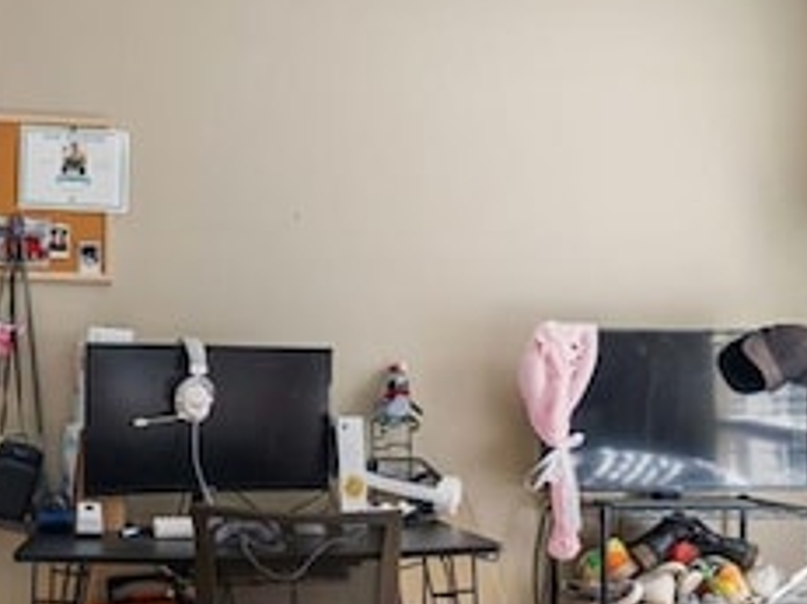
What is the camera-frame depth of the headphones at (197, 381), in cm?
252.5
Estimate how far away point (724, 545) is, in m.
2.889
